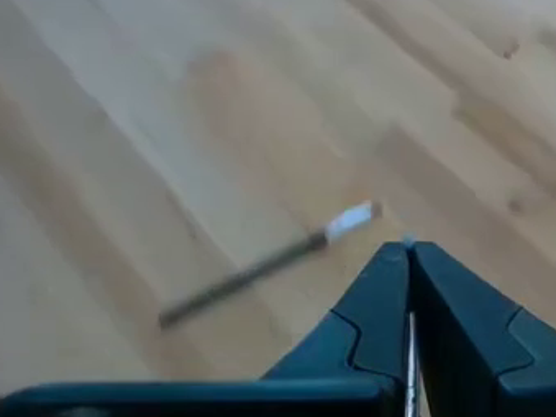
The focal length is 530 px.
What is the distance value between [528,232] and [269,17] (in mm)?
232

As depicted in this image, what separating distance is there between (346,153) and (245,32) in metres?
0.12

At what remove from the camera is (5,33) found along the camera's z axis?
42.1 cm

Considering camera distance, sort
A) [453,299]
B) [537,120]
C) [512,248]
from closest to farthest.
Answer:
[453,299]
[512,248]
[537,120]

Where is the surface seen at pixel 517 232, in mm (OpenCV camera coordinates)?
(139, 14, 295)

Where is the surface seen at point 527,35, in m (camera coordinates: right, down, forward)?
(0.171, -0.119, 0.340)

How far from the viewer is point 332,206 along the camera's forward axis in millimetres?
324

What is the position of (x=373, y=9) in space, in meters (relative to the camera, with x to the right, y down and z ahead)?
(0.068, -0.143, 0.370)

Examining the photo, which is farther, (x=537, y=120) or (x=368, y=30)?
(x=368, y=30)

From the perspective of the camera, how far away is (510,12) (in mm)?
348

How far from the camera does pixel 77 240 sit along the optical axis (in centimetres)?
34.9

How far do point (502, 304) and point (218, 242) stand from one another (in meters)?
0.27

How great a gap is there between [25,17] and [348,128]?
0.26 metres

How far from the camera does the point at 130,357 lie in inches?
12.45

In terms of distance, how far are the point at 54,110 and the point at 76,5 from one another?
91mm

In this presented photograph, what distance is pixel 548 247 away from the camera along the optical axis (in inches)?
11.37

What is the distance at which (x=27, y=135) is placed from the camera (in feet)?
1.26

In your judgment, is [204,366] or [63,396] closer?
[63,396]

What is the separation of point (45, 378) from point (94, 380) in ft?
0.09

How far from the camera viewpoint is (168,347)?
0.31 m

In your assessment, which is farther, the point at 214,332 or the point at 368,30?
the point at 368,30

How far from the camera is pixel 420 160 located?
1.060ft

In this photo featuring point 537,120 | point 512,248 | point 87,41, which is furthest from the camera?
point 87,41
